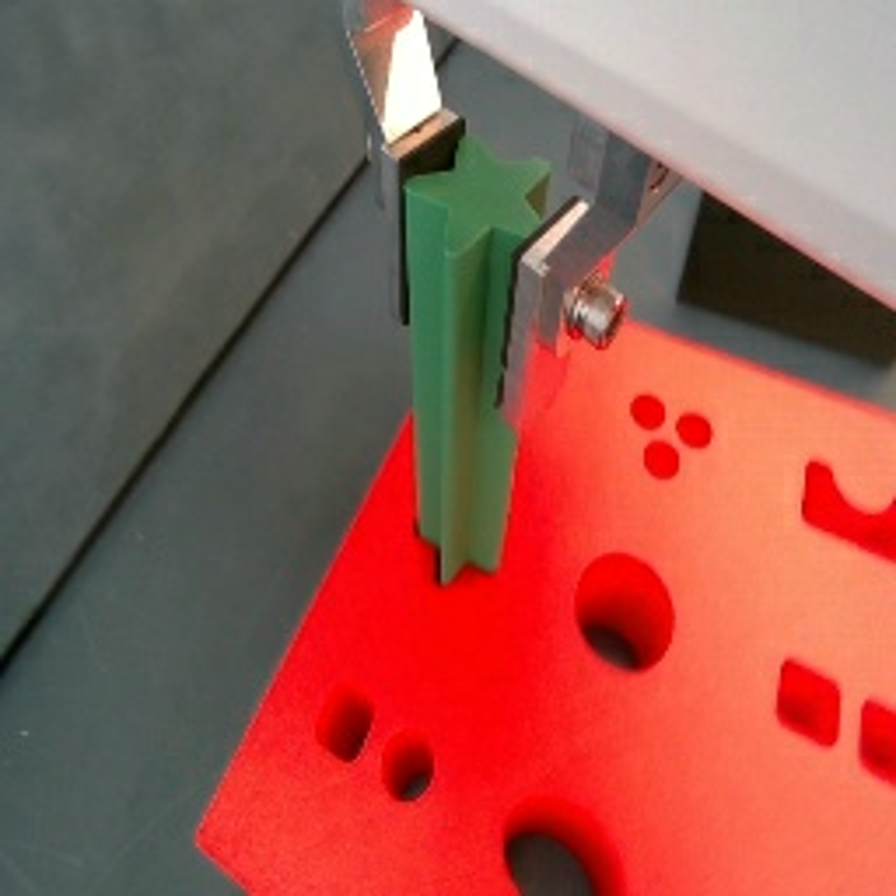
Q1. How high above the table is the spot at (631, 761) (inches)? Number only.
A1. 1.9

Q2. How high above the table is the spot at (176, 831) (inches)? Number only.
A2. 0.0

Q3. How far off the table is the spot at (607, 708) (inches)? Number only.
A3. 1.9

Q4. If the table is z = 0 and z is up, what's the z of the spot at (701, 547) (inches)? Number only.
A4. 1.9

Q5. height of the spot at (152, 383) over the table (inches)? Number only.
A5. 0.8

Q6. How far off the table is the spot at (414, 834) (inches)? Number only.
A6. 1.9

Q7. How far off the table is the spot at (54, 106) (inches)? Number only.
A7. 4.1

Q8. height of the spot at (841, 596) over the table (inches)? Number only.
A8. 1.9

